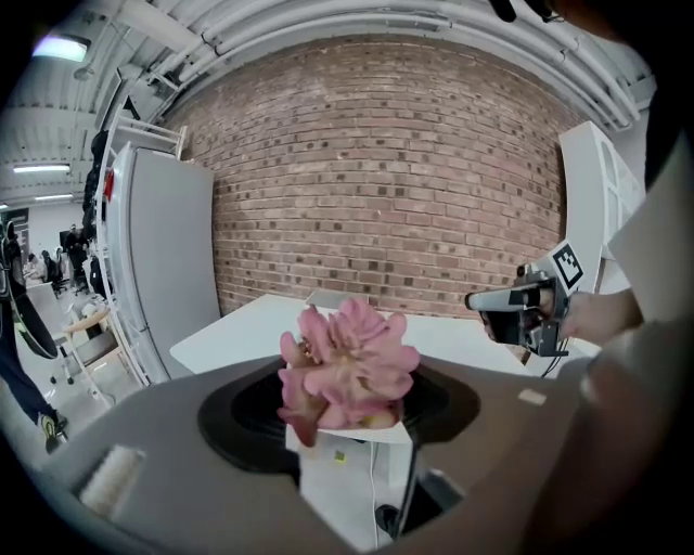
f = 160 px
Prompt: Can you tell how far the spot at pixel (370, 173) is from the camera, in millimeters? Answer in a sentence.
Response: The spot at pixel (370, 173) appears at a camera distance of 688 millimetres.

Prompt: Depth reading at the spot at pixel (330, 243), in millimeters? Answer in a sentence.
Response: The range from the camera to the spot at pixel (330, 243) is 795 millimetres.

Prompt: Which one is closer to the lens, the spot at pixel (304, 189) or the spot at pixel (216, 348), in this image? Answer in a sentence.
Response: From the camera's viewpoint, the closer of the spot at pixel (304, 189) and the spot at pixel (216, 348) is the spot at pixel (216, 348).

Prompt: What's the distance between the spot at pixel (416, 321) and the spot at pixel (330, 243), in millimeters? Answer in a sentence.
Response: Measured in 3D, the distance from the spot at pixel (416, 321) to the spot at pixel (330, 243) is 565 millimetres.

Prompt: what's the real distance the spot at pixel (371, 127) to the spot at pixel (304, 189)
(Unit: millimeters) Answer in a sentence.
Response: Measured point to point, the spot at pixel (371, 127) and the spot at pixel (304, 189) are 457 millimetres apart.

